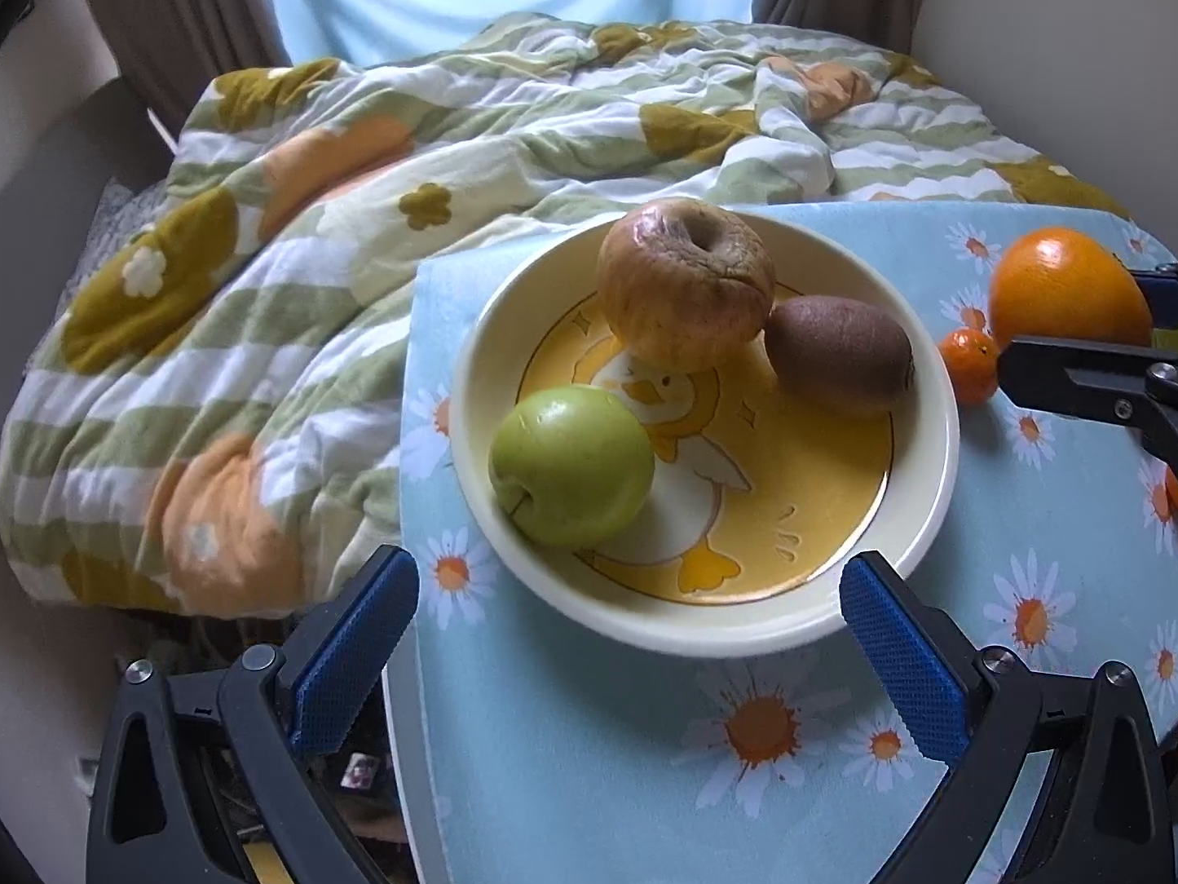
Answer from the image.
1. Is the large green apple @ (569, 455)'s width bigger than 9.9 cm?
No.
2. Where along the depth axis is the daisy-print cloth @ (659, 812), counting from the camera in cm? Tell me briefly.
13.5 cm.
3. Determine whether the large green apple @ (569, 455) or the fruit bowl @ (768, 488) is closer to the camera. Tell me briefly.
The large green apple is nearer the lens.
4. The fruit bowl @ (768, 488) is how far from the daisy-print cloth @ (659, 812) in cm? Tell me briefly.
roughly 13.2 cm
